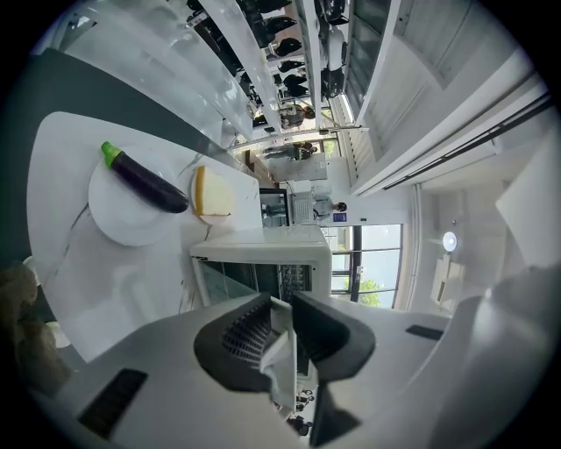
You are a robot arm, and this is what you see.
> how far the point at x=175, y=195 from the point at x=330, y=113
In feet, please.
20 feet.
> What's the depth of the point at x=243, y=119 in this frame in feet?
4 feet.
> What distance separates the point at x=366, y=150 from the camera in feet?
10 feet.
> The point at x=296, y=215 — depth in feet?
6 feet.
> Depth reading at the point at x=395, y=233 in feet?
13 feet.
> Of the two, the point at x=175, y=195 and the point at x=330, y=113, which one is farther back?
The point at x=330, y=113.
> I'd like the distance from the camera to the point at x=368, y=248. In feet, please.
14 feet.
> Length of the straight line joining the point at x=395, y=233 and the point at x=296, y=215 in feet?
15 feet.
